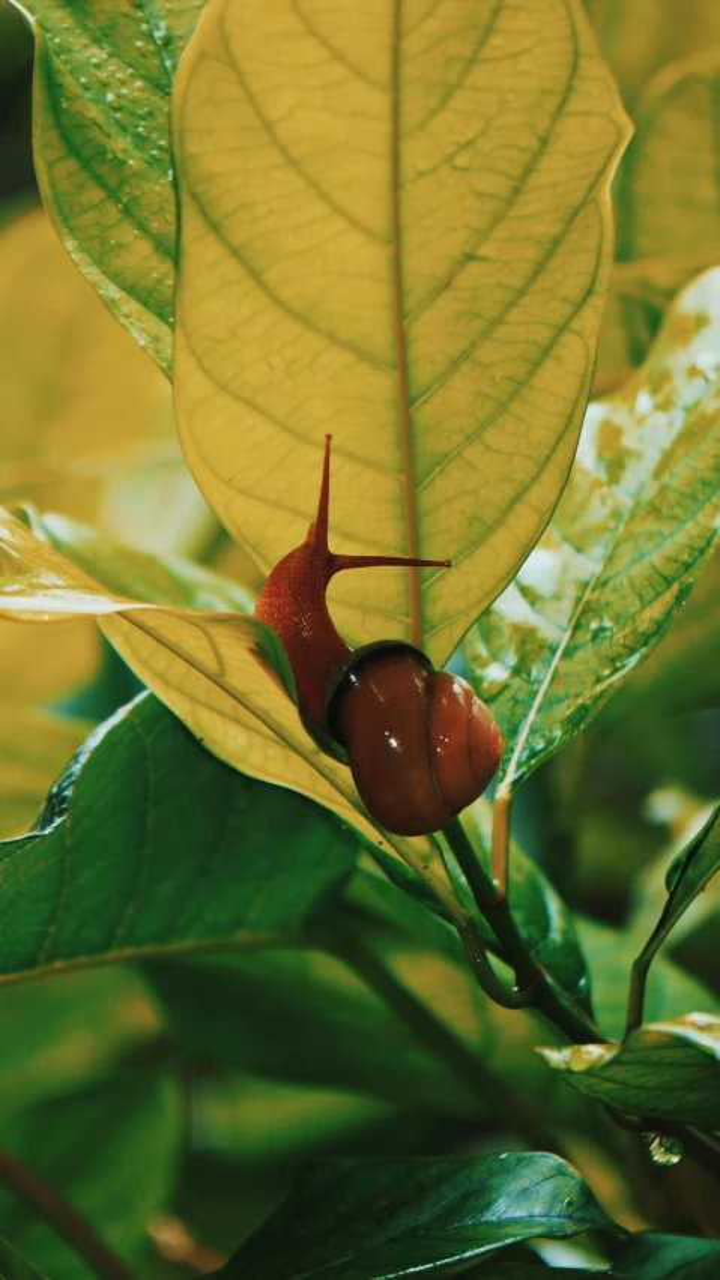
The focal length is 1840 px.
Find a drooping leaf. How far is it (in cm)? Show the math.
Pixel: (320, 1023)
Edge pixels: (149, 978), (489, 1086)
Size in pixels = √((489 − 149)² + (1086 − 978)²) = 357 px
Physical size ≈ 6.3 cm
Distance from the camera = focal length × physical size / size in pixels = 1840 × 6.3 / 357 = 32.5 cm
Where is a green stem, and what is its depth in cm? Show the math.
Pixel: (435, 1034)
Edge pixels: (332, 932), (555, 1148)
Size in pixels = √((555 − 332)² + (1148 − 932)²) = 310 px
Physical size ≈ 5.0 cm
Distance from the camera = focal length × physical size / size in pixels = 1840 × 5.0 / 310 = 29.7 cm
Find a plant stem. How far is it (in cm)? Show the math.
Pixel: (516, 944)
Edge pixels: (444, 830), (579, 1043)
Size in pixels = √((579 − 444)² + (1043 − 830)²) = 252 px
Physical size ≈ 3.2 cm
Distance from the camera = focal length × physical size / size in pixels = 1840 × 3.2 / 252 = 23.4 cm
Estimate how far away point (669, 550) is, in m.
0.248
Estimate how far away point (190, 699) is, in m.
0.231
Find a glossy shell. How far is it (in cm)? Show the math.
Pixel: (414, 739)
Edge pixels: (366, 655), (454, 816)
Size in pixels = √((454 − 366)² + (816 − 655)²) = 183 px
Physical size ≈ 2.3 cm
Distance from the camera = focal length × physical size / size in pixels = 1840 × 2.3 / 183 = 23.1 cm
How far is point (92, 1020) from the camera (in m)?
0.380
